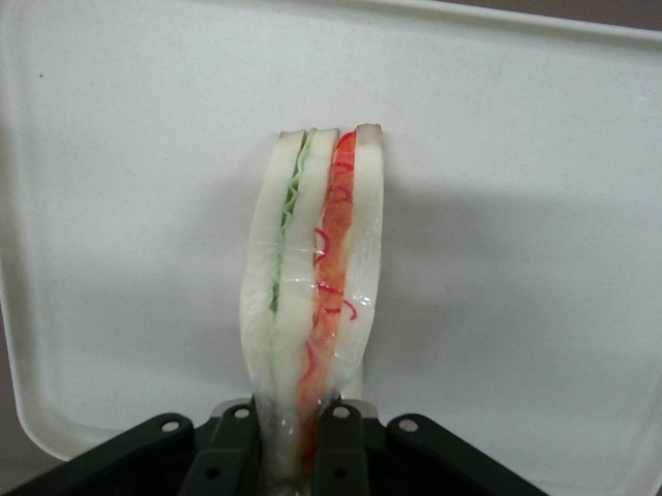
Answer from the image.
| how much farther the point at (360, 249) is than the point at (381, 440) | 1.1 in |
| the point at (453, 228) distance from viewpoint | 7.9 in |
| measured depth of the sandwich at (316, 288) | 5.1 in |
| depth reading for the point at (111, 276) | 8.4 in |
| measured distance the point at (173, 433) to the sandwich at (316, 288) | 2.2 in |
